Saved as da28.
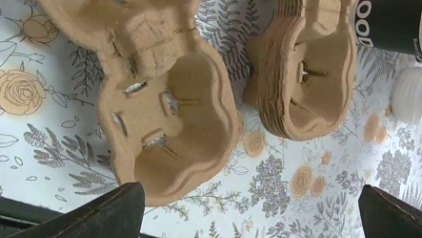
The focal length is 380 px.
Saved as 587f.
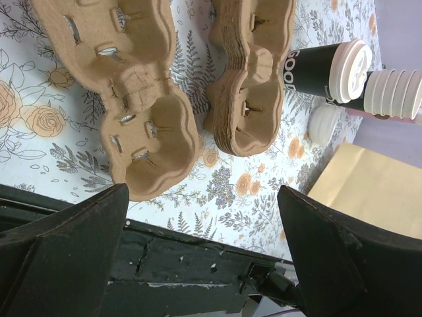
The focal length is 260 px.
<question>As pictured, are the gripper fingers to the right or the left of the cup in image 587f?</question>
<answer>left</answer>
